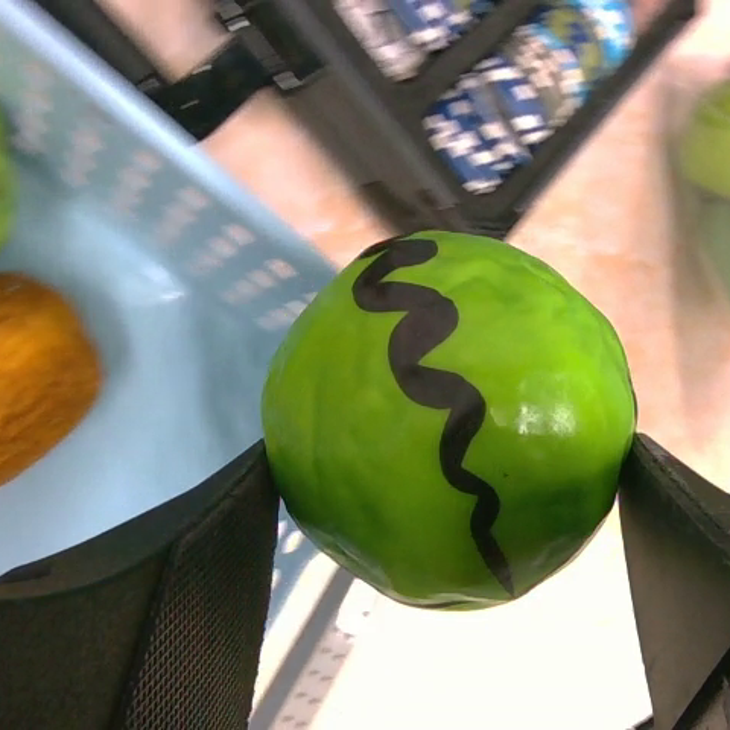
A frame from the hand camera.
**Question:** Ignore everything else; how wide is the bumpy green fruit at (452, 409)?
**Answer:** 2.7 inches

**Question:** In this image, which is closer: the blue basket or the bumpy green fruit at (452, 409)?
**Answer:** the bumpy green fruit

